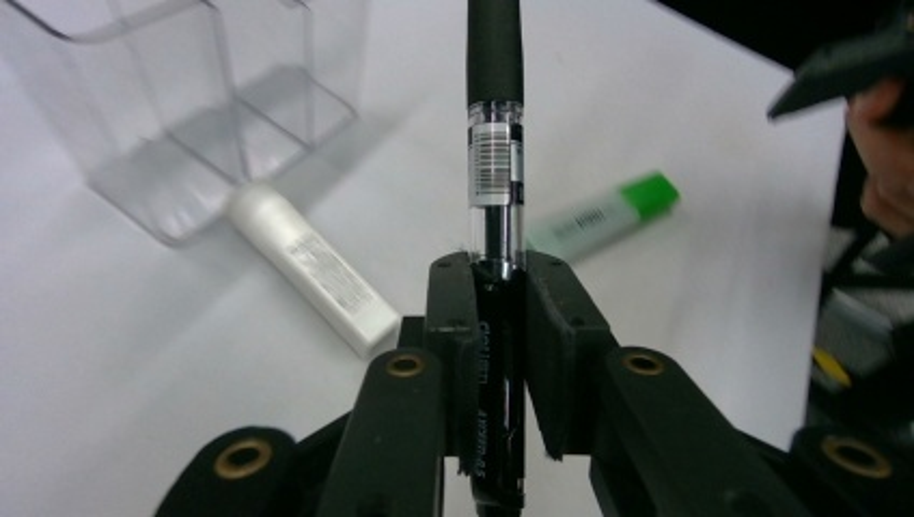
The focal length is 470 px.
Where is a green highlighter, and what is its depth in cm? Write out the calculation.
Pixel: (585, 227)
Edges: (593, 198), (612, 240)
Size in the image = √((612 - 593)² + (240 - 198)²) = 46 px
Real size ≈ 2.5 cm
Depth = focal length × real size / size in the image = 470 × 2.5 / 46 = 25.5 cm
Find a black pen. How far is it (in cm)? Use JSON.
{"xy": [492, 44], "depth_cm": 8.9}
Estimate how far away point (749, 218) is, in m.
0.305
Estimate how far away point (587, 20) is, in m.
0.389
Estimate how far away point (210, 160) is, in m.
0.184
